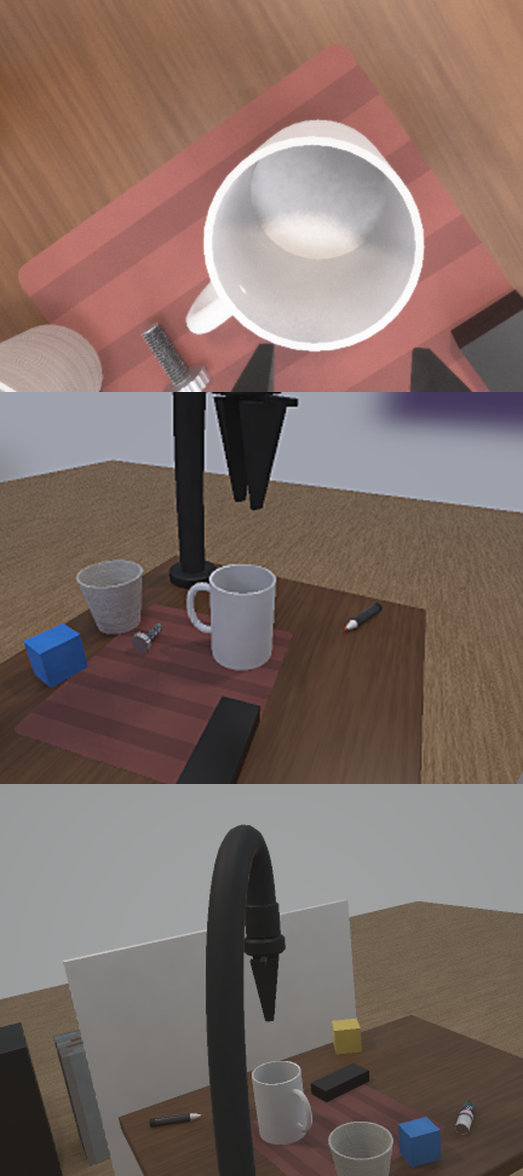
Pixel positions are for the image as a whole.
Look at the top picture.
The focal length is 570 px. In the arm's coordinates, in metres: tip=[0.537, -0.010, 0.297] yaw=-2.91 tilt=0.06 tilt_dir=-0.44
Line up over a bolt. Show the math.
Bolt: at (173, 363)
Going straight down, the gripper lands at: (334, 194)
Gap right in the picture ≈ -0.090 m
Gap up in the picture ≈ -0.100 m
Picture right, in the arm's axes = (cos(yaw), sin(yaw)) = (cos(-2.91), sin(-2.91)) = (-0.973, -0.230)
Picture up, in the arm's axes = (-sin(yaw), cos(yaw)) = (0.230, -0.973)
Move = gap right · picture right + gap up · picture up = -0.090 · (-0.973, -0.230) + (-0.100) · (0.230, -0.973) = (0.065, 0.118) m
Goal = tip + move = (0.537, -0.010) + (0.065, 0.118) = (0.602, 0.108) m
Length of the move = √(0.065² + 0.118²) = 0.135 m
Lined up to begin with (within 0.02 m)? 0.135 ≥ 0.02, so no
